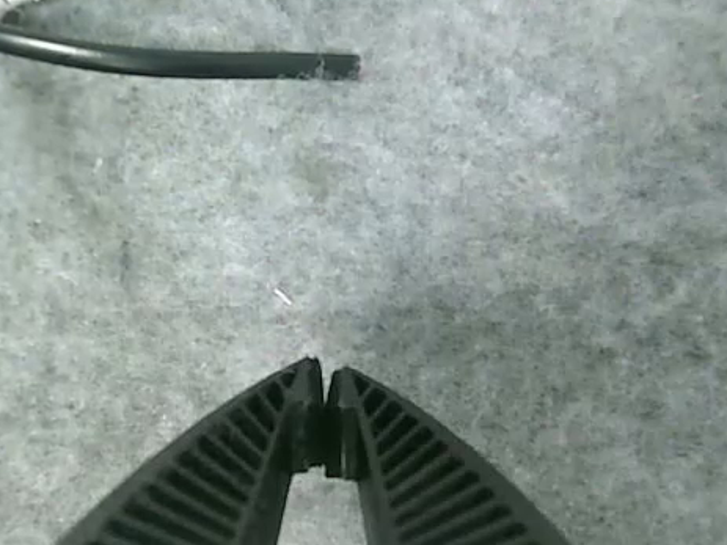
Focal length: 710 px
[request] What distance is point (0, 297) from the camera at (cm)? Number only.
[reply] 15.9
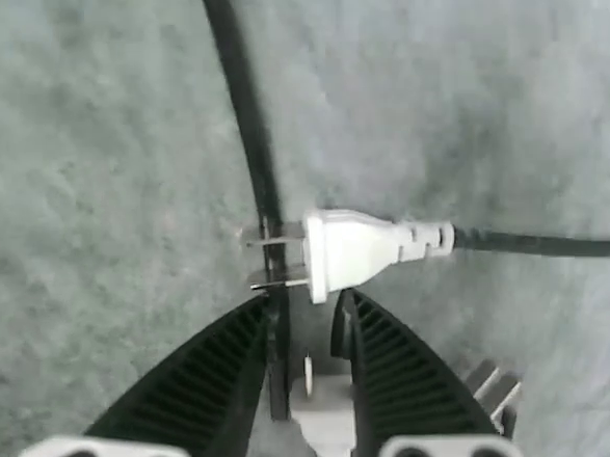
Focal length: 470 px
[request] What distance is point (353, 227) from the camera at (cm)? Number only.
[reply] 12.2
